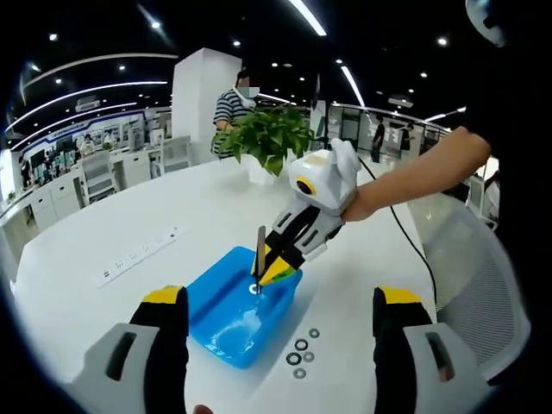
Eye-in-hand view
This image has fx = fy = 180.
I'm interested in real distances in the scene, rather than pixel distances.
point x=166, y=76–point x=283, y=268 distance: 513 cm
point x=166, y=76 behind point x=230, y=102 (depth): 173 cm
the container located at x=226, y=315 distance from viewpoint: 22 cm
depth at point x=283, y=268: 21 cm
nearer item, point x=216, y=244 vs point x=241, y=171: point x=216, y=244
